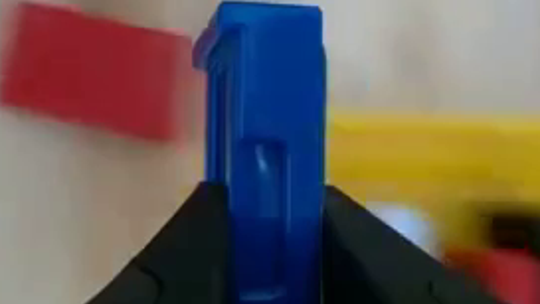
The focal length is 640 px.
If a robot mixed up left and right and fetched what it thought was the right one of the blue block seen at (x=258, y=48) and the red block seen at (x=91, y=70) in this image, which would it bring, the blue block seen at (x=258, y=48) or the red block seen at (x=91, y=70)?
the red block
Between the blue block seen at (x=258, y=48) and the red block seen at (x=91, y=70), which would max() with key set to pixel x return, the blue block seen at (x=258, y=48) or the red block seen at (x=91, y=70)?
the blue block
